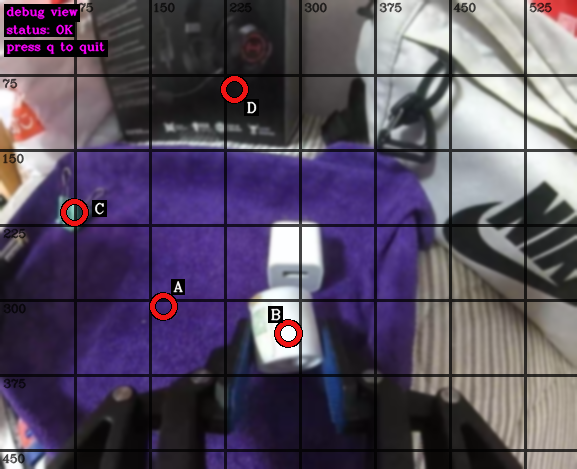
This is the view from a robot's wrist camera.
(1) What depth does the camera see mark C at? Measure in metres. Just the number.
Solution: 0.166
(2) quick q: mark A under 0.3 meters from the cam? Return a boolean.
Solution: True
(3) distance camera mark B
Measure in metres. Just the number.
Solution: 0.095
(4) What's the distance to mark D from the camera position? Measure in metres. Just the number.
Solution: 0.207
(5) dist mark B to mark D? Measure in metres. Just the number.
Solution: 0.208
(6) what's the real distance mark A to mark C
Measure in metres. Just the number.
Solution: 0.131
